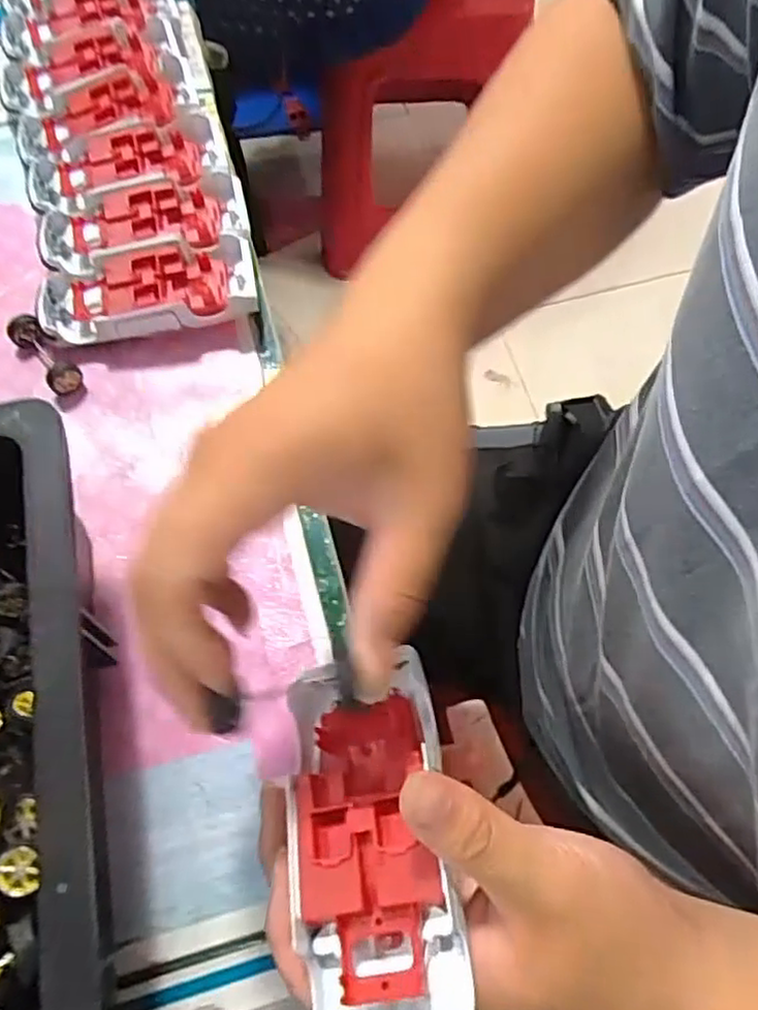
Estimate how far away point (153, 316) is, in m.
0.411
